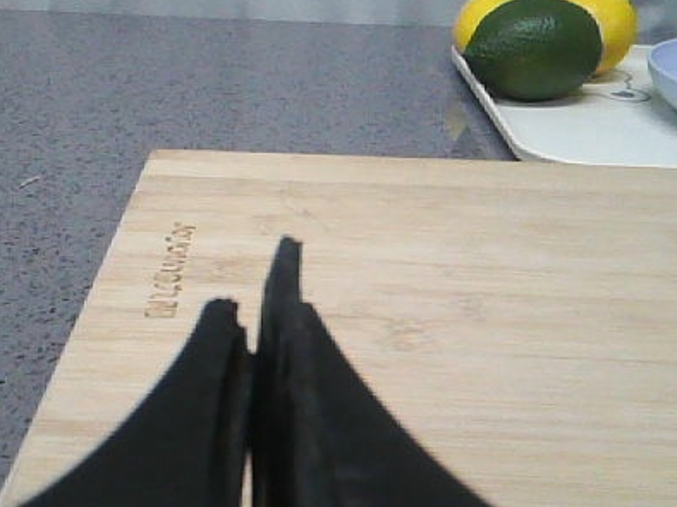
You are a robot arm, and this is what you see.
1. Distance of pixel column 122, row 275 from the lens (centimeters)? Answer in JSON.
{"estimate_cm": 29.1}
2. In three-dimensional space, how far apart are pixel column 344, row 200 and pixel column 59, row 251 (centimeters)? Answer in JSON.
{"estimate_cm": 12.1}
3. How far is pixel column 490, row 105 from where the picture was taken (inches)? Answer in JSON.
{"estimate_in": 19.8}
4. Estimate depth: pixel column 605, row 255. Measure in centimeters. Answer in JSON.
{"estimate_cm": 33.2}
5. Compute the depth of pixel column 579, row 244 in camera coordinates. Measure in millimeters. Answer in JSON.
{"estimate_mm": 338}
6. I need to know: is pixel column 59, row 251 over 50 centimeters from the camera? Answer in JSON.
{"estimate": false}
